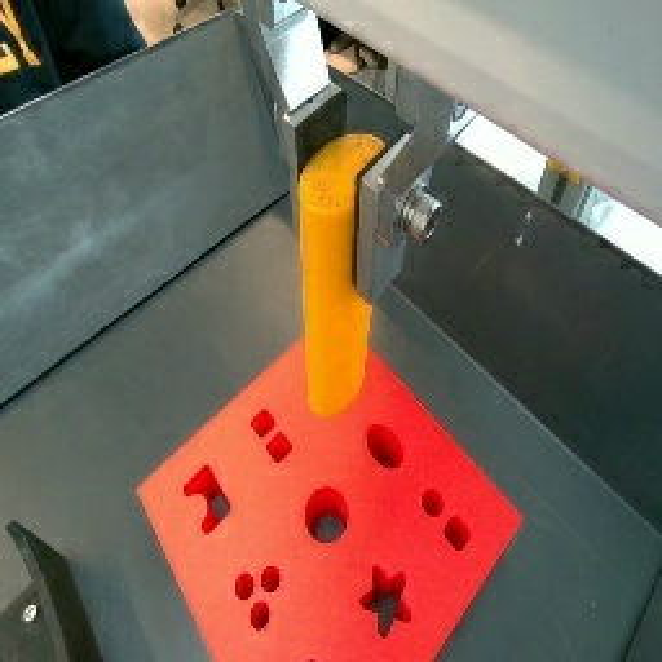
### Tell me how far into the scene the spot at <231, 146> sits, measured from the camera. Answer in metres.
0.564 m

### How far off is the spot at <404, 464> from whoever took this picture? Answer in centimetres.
34.9 cm

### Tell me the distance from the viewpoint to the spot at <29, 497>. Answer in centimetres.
39.7 cm

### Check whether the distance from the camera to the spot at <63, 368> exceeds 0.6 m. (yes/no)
No

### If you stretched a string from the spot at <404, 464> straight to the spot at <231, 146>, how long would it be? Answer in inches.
16.0 in

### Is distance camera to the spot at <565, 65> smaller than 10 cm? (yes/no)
Yes

